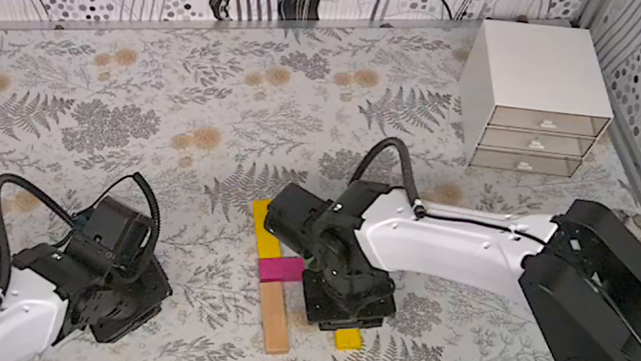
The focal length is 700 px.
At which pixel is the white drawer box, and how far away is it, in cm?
(538, 108), 92.2 cm
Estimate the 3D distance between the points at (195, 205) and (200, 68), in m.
0.26
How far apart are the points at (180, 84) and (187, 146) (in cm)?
12.6
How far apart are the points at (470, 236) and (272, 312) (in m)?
0.40
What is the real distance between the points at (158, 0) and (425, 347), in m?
0.71
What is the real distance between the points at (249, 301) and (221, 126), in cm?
28.8
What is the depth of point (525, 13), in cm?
127.1
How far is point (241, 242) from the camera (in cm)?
97.2
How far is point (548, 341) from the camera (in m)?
0.51
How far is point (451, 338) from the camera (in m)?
0.89
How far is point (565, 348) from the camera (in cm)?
49.8
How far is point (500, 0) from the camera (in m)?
1.25
